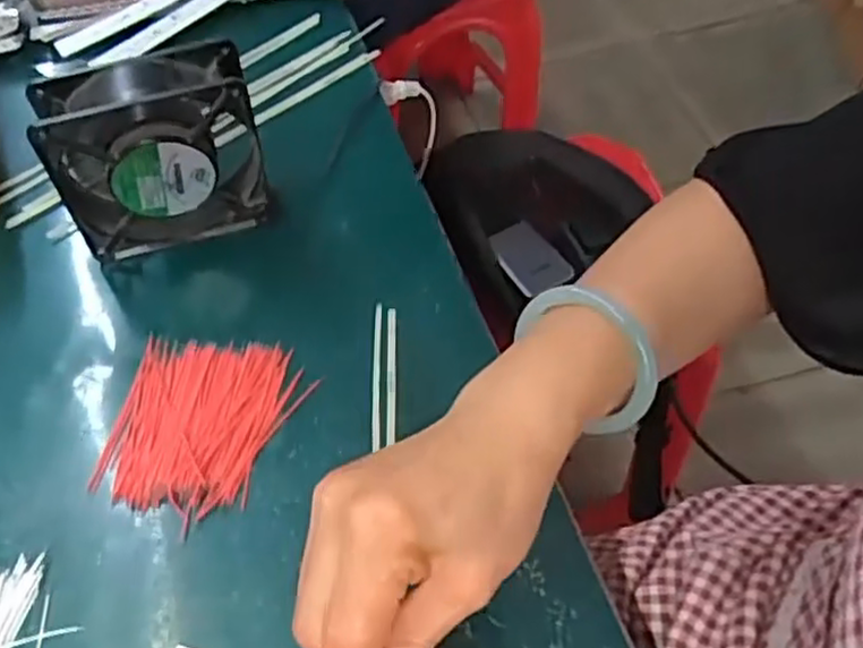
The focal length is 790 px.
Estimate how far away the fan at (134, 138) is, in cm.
47.4
